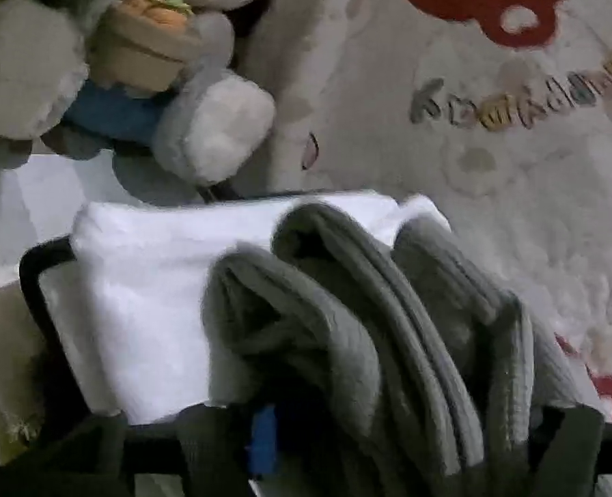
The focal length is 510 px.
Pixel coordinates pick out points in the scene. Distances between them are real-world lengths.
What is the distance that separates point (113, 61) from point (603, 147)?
45.6cm

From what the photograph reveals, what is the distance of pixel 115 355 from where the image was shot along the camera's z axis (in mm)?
120

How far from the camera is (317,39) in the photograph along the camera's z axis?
521 millimetres

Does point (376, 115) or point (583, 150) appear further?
point (376, 115)

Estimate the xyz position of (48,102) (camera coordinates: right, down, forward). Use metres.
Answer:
(-0.206, -0.114, 0.356)

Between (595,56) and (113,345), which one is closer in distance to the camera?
(113,345)

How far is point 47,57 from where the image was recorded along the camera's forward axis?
0.334 meters

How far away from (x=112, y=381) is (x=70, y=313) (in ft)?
0.096

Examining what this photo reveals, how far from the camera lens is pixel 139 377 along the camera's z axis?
11.9cm

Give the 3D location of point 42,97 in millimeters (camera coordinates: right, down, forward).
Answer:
(-209, -116, 351)

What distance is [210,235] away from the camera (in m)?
0.158

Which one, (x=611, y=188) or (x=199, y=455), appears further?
(x=611, y=188)

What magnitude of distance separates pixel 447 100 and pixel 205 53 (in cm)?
24.3

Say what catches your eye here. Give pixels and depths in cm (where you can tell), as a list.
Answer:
- folded grey ribbed garment [373, 332]
- folded white garment [154, 303]: 13.2 cm
- grey plush rabbit [161, 9]: 38.9 cm

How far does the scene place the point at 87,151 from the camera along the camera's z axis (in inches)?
19.67

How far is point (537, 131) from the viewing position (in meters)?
0.451

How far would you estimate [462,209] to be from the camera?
19.03 inches

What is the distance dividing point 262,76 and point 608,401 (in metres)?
0.503
